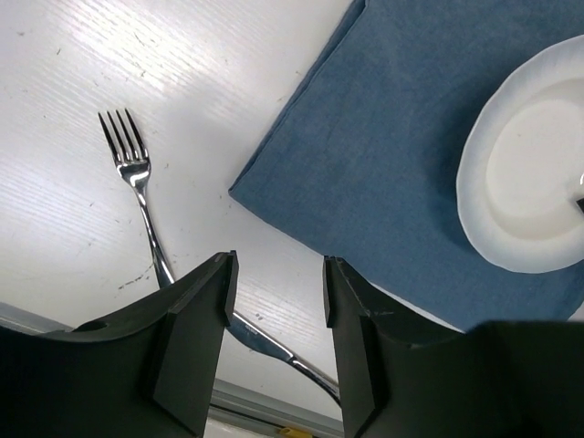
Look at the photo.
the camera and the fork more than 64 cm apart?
No
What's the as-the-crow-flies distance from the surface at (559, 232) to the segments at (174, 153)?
The camera can't see the segments from here.
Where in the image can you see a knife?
(274, 341)
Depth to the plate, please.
38.0 cm
